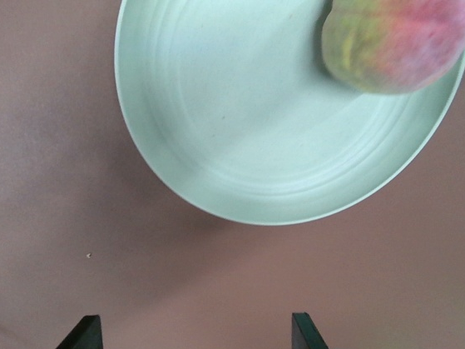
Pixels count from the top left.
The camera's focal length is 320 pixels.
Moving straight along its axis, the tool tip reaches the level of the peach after 0.012 metres.
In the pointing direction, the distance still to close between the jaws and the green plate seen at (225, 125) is 0.095 metres.
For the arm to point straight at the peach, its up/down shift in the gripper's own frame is 0.140 metres up.
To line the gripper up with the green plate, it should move 0.017 metres right and 0.107 metres up.
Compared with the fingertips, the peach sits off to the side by 0.100 metres right.
